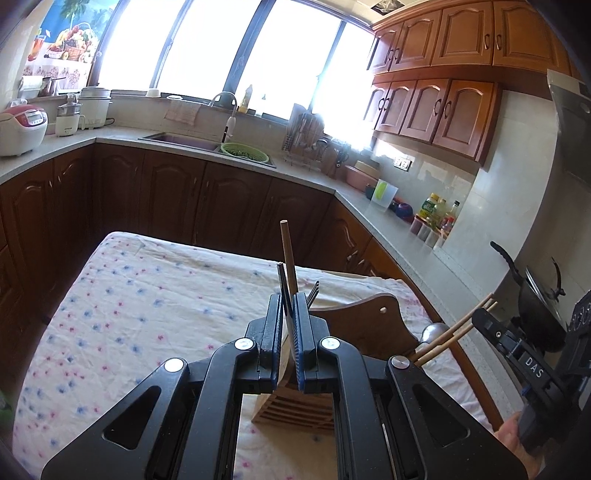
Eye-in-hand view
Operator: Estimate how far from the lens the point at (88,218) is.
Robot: 1028 millimetres.
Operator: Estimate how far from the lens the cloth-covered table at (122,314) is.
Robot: 255 millimetres.
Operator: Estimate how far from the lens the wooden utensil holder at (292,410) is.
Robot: 170 millimetres.
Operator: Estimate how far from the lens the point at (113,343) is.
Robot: 211 millimetres.
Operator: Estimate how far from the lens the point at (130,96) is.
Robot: 1172 millimetres.
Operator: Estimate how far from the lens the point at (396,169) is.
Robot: 1523 millimetres.
